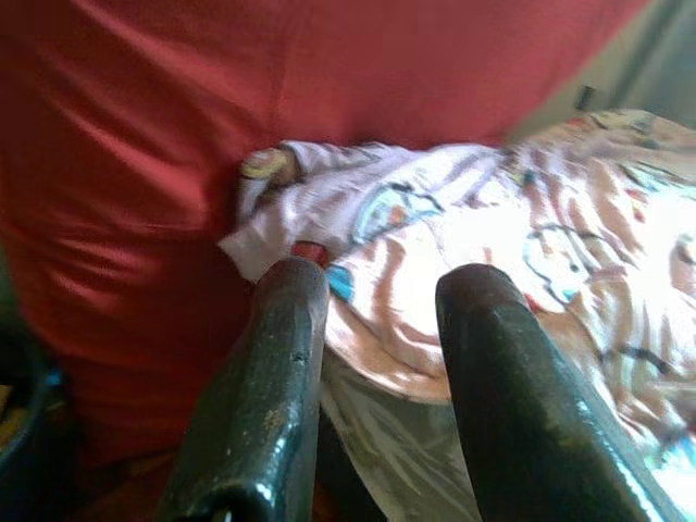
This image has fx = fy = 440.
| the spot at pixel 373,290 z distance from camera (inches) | 20.7 |
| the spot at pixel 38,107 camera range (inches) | 14.7 |
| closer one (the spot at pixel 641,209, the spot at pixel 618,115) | spot at pixel 641,209 |
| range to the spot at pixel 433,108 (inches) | 27.2 |
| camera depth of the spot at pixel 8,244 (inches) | 19.1 |
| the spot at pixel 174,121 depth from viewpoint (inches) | 17.5 |
